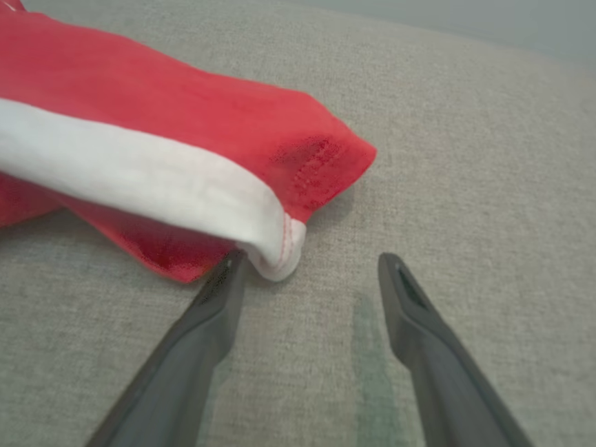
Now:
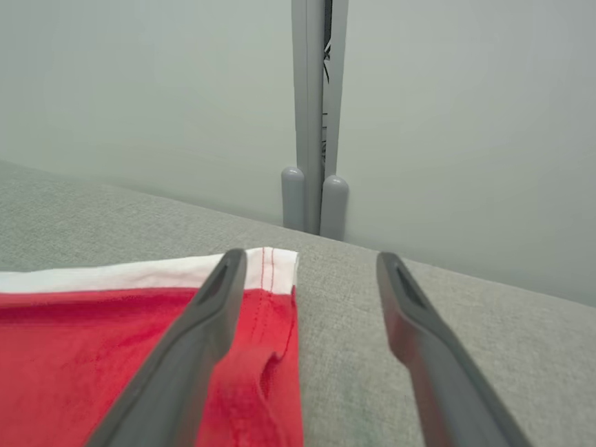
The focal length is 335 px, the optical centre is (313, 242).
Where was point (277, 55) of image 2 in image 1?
out of view
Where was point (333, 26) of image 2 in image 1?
out of view
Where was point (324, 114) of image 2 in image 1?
out of view
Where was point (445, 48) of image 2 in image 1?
out of view
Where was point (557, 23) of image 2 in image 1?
out of view
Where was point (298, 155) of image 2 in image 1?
out of view
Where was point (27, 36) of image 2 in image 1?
out of view
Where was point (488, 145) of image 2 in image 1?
out of view
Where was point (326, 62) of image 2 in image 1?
out of view
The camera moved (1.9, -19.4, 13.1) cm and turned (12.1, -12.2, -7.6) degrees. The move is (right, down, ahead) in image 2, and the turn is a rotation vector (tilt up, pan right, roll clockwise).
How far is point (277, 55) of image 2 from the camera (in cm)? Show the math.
Same point in image 1: out of view, so can't triangulate
Depth by eye ≈ 40.8 cm
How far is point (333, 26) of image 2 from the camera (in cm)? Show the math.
Same point in image 1: out of view, so can't triangulate
Depth by eye ≈ 36.5 cm
